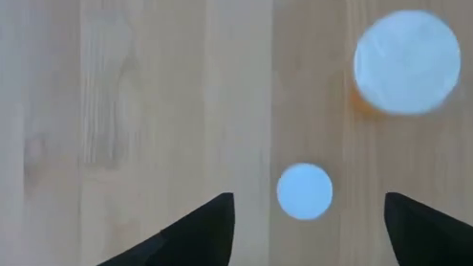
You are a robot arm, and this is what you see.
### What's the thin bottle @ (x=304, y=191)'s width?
About 2.6 centimetres.

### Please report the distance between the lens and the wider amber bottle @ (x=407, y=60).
About 13.1 centimetres.

